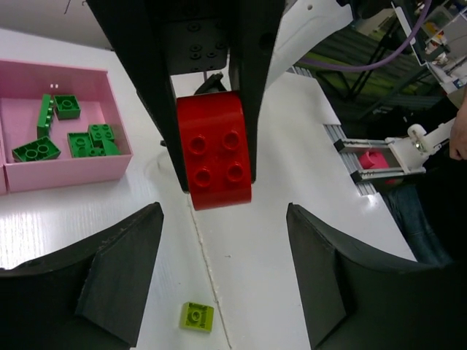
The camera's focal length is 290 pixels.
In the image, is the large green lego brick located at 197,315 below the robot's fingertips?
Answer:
Yes.
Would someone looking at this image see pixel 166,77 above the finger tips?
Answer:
Yes.
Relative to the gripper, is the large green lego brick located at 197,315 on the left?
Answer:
Yes.
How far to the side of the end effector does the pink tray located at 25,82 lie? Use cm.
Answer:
left by 30.4
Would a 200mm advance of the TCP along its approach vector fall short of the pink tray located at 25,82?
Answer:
Yes.
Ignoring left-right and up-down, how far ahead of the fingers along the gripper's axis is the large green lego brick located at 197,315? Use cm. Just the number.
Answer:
2.7
